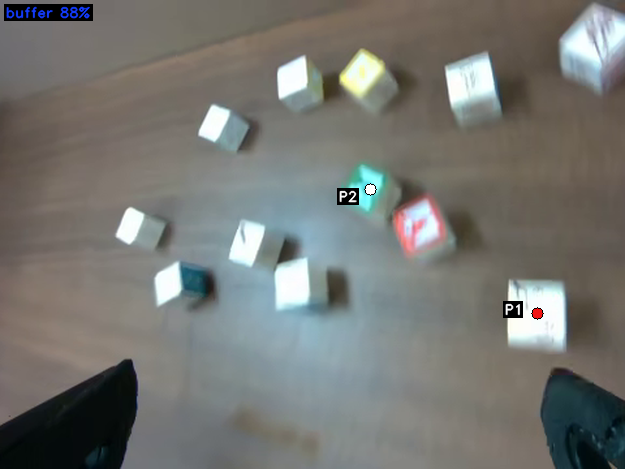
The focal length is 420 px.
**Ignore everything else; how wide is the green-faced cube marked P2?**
about 4.1 cm

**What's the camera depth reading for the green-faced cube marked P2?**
about 30.2 cm

